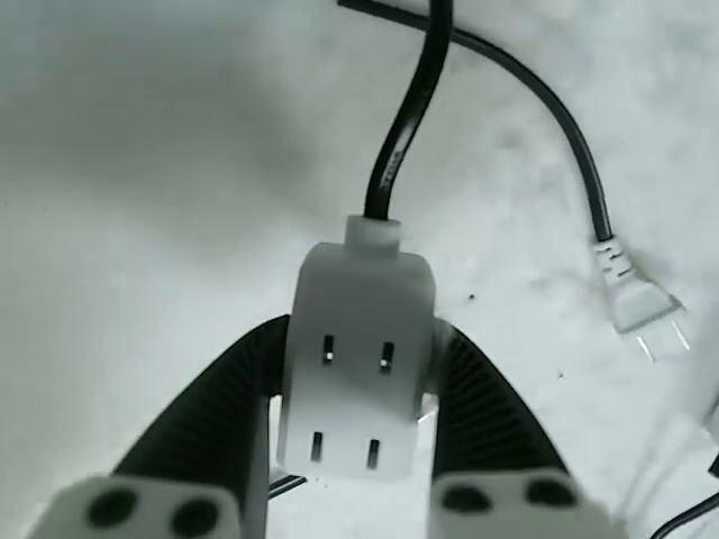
Query: What is the depth value of the white outlet socket near (x=357, y=349)? Roughly is fine. Tell me briefly.
Result: Approximately 11 cm.
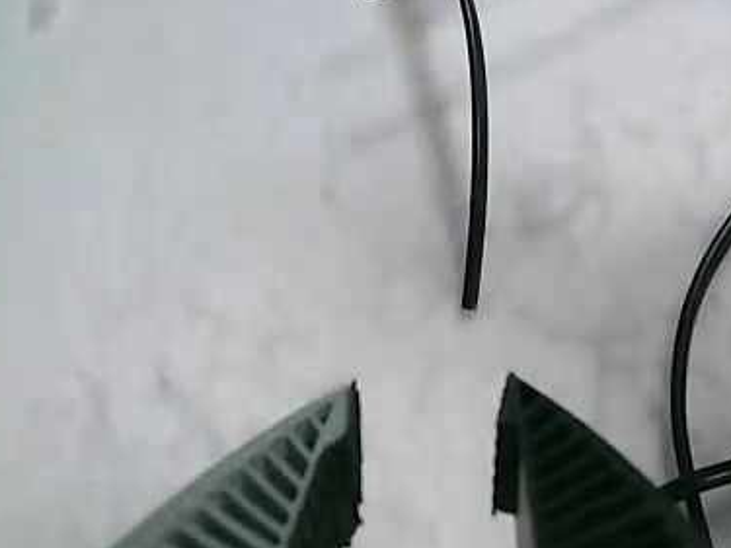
Query: What is the depth value of the surface at (x=431, y=217)? Roughly is fine. Tell me briefly.
Result: Approximately 22 cm.
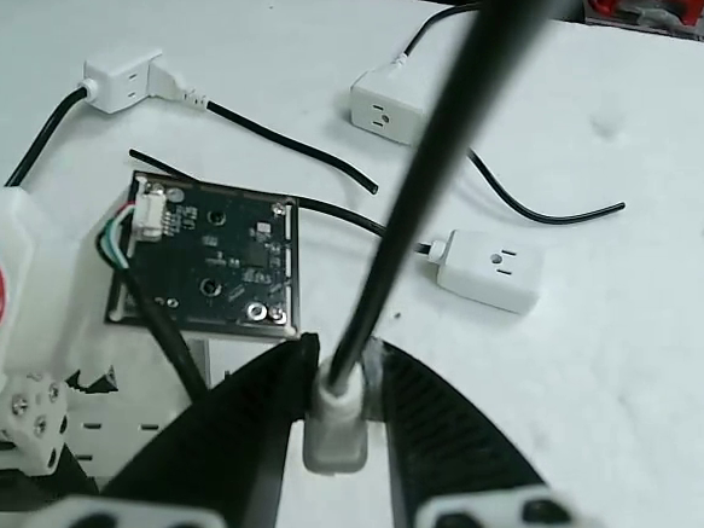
Query: What is the depth value of the small white plug near (x=332, y=433)? Roughly is fine. Tell me briefly.
Result: Approximately 12 cm.
